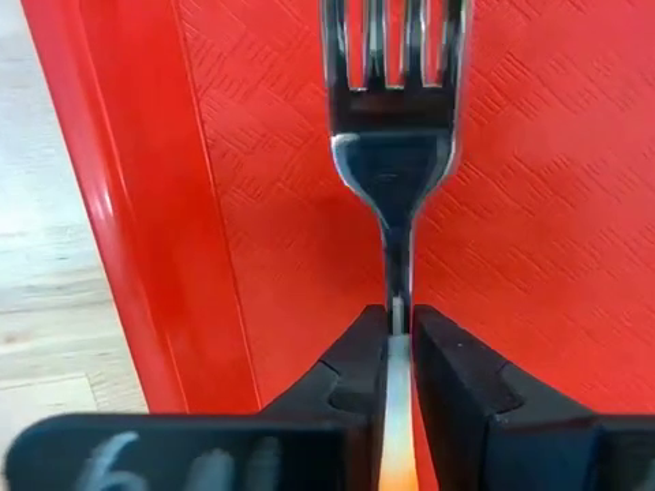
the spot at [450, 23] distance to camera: 8.6 centimetres
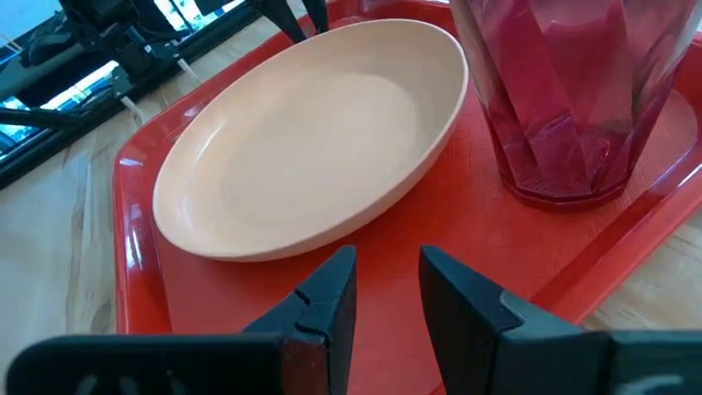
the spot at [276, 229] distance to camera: 23.8 centimetres
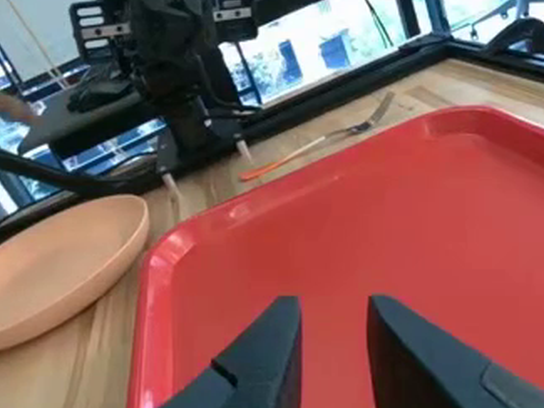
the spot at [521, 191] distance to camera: 40.2 centimetres
